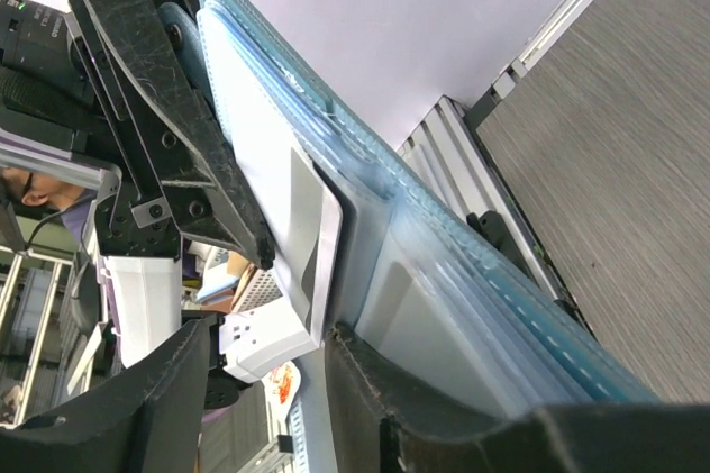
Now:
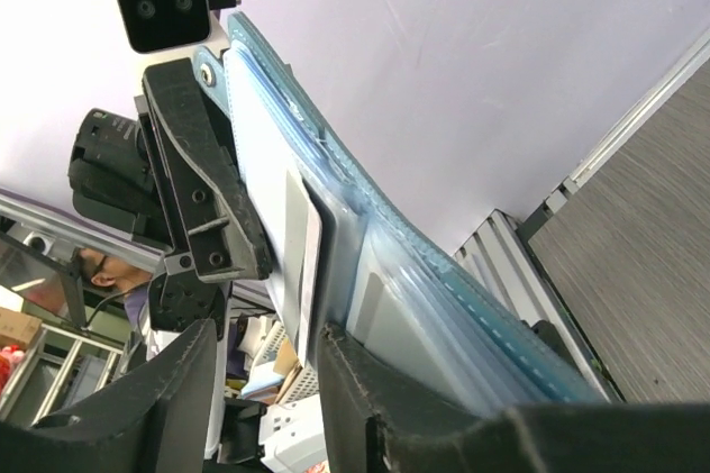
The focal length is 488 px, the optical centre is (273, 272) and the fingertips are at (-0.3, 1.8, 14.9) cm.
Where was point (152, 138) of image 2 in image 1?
[93, 60]
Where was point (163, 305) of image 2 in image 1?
[112, 229]
